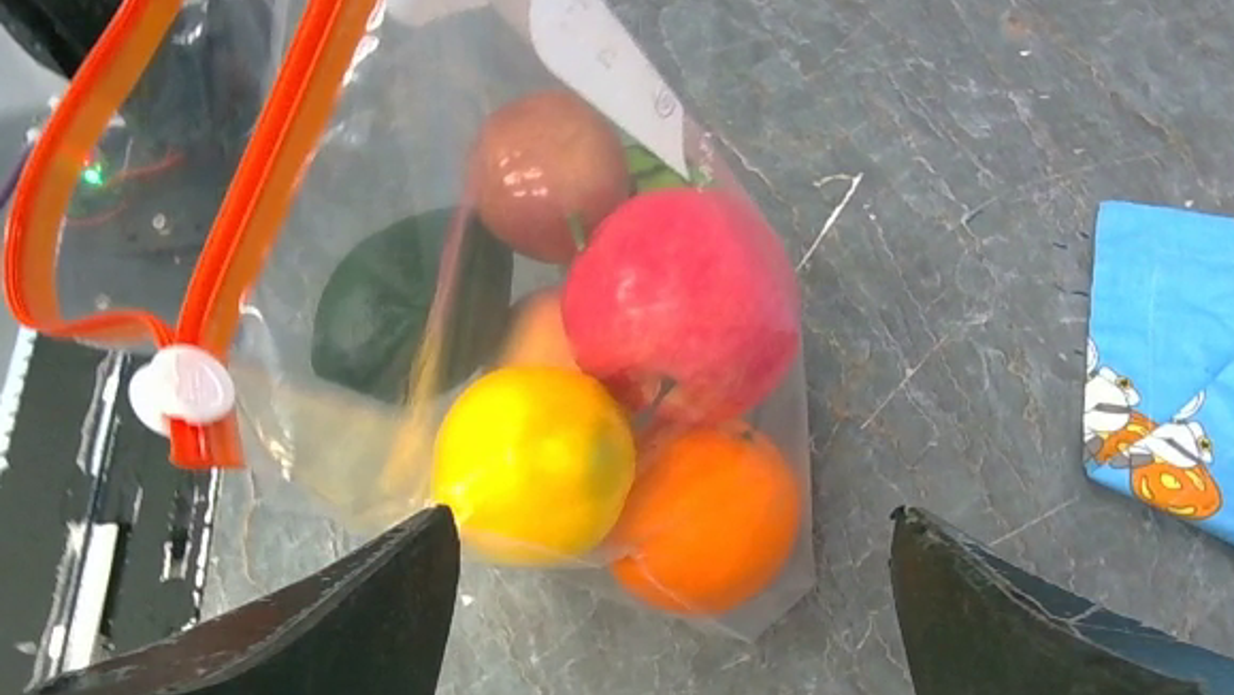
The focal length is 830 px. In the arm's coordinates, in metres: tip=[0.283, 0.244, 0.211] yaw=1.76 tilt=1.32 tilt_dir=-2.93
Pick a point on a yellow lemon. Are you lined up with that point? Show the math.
Yellow lemon: pixel (533, 474)
Spot straight below the gripper: (718, 677)
Error right in the image: about -0.045 m
Error up in the image: about 0.037 m
Image right, in the arm's axes = (cos(yaw), sin(yaw)) = (cos(1.76), sin(1.76)) = (-0.188, 0.982)
Image up, in the arm's axes = (-sin(yaw), cos(yaw)) = (-0.982, -0.188)
Move = error right * image right + error up * image up = -0.045 * (-0.188, 0.982) + 0.037 * (-0.982, -0.188) = (-0.028, -0.051) m
New position = tip + move = (0.283, 0.244) + (-0.028, -0.051) = (0.255, 0.193) m
Distance to move = sqrt((-0.028)^2 + (-0.051)^2) = 0.058 m
Lined up (within 0.02 m)? 0.058 >= 0.02, so no
